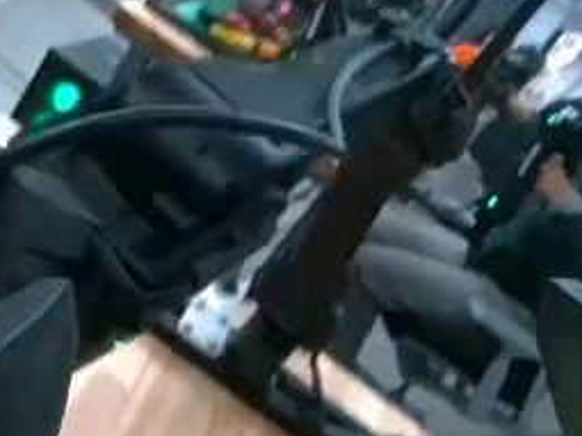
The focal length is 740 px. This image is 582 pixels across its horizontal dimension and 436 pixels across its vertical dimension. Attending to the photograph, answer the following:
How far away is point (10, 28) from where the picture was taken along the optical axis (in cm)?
336.2

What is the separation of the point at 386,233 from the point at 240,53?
698 millimetres

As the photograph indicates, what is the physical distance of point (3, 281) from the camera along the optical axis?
0.206 meters

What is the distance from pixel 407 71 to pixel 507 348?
1.722 m

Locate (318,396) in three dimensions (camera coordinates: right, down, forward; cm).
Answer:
(2.8, 18.8, 79.5)

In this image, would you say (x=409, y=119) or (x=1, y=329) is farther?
(x=409, y=119)

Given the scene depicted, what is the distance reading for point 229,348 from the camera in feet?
2.470

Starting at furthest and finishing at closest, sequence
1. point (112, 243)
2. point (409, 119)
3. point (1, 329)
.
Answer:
point (409, 119) > point (112, 243) > point (1, 329)

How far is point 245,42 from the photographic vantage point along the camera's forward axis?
1924 mm

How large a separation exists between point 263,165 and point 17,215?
9.3 cm

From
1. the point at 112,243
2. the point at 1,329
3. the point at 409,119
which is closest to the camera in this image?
the point at 1,329

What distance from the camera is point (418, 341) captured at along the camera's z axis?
82.83 inches

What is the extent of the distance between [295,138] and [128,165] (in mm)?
62

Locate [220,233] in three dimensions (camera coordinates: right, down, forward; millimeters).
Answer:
(-25, 5, 261)

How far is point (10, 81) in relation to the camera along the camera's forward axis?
298.4 centimetres

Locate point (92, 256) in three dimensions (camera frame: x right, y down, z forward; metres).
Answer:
(-0.064, 0.012, 0.234)

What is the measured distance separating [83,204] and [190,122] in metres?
0.046

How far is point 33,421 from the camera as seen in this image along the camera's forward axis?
8.9cm

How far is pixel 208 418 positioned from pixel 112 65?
1.862m

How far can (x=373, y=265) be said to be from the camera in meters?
2.129

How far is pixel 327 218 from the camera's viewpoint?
0.622 metres
